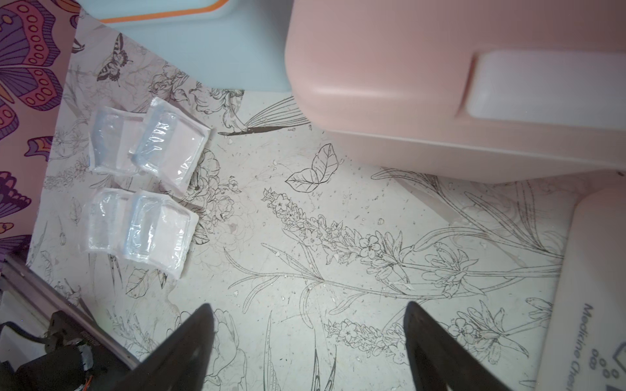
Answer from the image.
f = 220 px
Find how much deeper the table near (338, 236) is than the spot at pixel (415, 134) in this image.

0.149 meters

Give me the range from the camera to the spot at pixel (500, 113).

0.071 meters

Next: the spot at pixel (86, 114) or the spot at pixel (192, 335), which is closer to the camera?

the spot at pixel (192, 335)

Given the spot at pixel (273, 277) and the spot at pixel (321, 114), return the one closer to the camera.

the spot at pixel (321, 114)

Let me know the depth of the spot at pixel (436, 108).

0.076 meters

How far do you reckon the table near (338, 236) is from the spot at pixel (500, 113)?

0.180 meters

